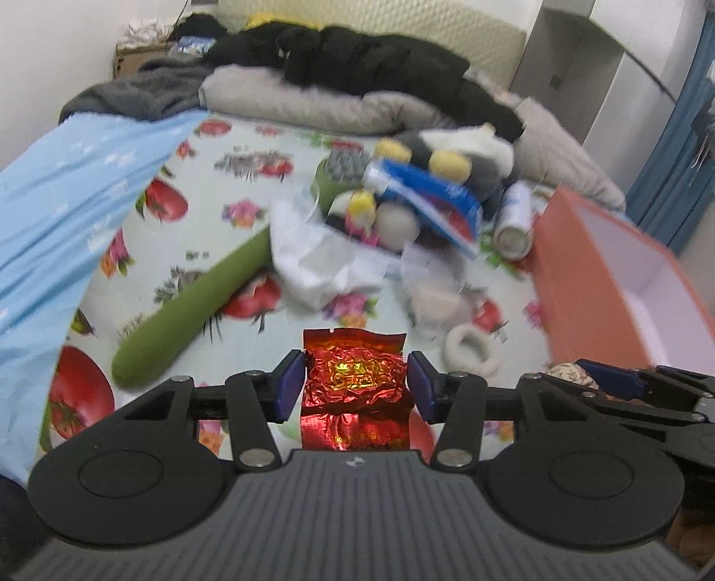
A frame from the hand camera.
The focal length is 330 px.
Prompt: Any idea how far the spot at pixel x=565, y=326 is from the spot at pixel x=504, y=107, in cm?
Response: Estimated: 52.6 centimetres.

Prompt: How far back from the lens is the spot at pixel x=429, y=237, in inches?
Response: Around 16.7 inches.

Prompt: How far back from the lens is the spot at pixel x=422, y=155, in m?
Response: Maybe 0.467 metres.

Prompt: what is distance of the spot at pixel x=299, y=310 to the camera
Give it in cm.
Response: I'd estimate 30.7 centimetres.

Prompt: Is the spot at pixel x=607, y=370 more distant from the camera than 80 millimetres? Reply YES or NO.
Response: YES.

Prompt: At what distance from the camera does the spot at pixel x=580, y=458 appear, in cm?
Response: Looks like 5.0 centimetres.

